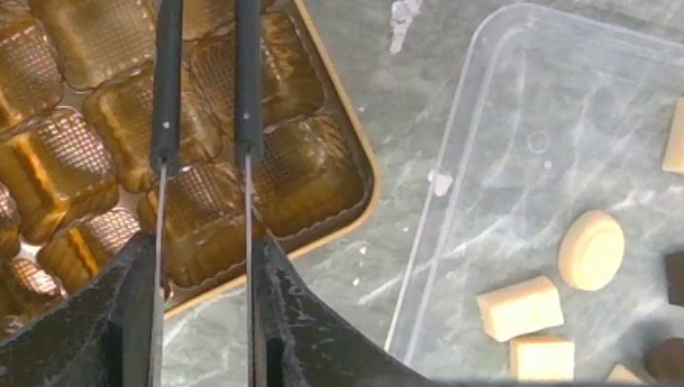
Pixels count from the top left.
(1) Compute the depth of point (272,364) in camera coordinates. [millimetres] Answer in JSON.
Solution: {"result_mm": 81}
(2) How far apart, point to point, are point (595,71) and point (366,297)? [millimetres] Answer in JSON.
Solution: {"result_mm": 153}
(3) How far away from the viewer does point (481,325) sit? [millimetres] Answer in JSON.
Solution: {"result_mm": 350}
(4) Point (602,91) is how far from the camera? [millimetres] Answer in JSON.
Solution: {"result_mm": 340}
